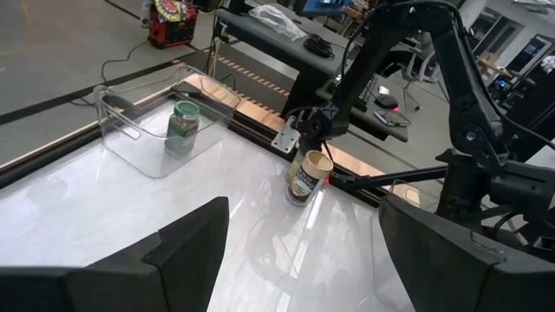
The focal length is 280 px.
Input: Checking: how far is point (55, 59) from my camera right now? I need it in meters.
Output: 2.148 m
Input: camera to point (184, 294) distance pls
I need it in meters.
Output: 0.069 m
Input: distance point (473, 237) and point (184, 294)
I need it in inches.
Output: 2.9 in
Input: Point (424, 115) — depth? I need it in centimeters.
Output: 402.3 cm
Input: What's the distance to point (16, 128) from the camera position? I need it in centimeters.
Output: 155.8 cm
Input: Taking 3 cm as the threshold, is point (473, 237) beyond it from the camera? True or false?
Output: true
